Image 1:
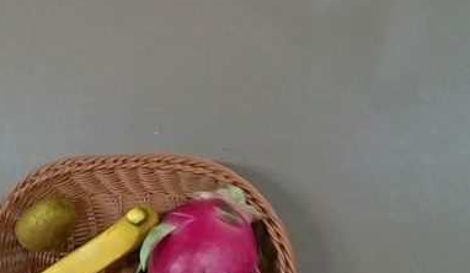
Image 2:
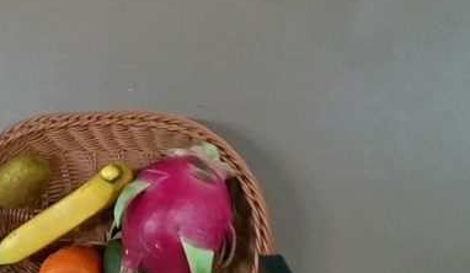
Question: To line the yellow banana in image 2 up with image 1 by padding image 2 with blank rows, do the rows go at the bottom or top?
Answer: top

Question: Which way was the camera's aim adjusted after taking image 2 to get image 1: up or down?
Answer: up

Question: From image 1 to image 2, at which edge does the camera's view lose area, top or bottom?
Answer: top

